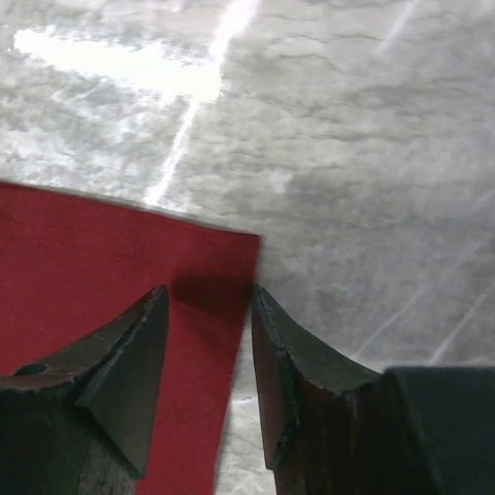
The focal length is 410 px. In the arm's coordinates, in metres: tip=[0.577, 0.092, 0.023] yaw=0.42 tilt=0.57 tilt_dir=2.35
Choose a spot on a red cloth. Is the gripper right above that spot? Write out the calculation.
Red cloth: pixel (2, 272)
Where the gripper would land: (211, 289)
Error right in the image ≈ -0.090 m
Error up in the image ≈ -0.001 m
Image right, in the arm's axes = (cos(yaw), sin(yaw)) = (cos(0.42), sin(0.42)) = (0.913, 0.408)
Image up, in the arm's axes = (-sin(yaw), cos(yaw)) = (-0.408, 0.913)
Move = error right * image right + error up * image up = -0.090 * (0.913, 0.408) + (-0.001) * (-0.408, 0.913) = (-0.082, -0.038) m
New position = tip + move = (0.577, 0.092) + (-0.082, -0.038) = (0.495, 0.054) m
Distance to move = sqrt((-0.082)^2 + (-0.038)^2) = 0.090 m
Lined up (within 0.02 m)? 0.090 >= 0.02, so no
